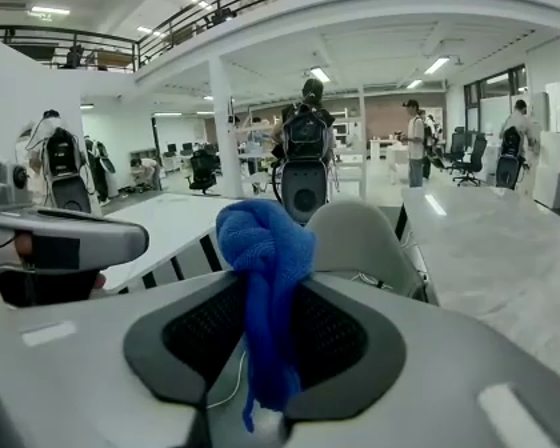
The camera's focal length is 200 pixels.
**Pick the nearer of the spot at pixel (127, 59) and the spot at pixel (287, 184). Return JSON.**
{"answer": "spot at pixel (287, 184)"}

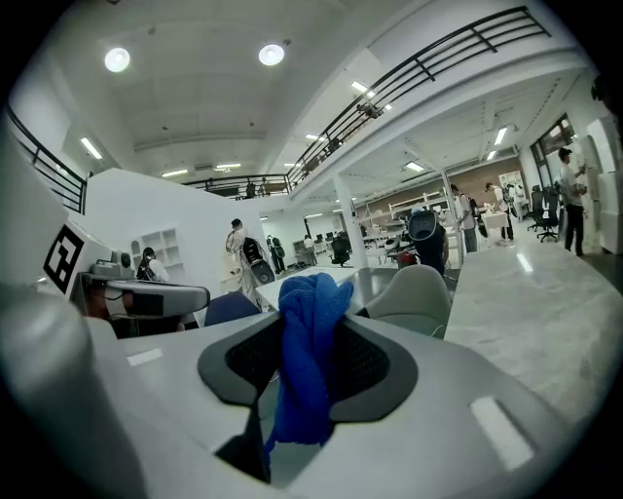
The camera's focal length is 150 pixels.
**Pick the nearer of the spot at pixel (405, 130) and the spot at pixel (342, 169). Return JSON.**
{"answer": "spot at pixel (405, 130)"}

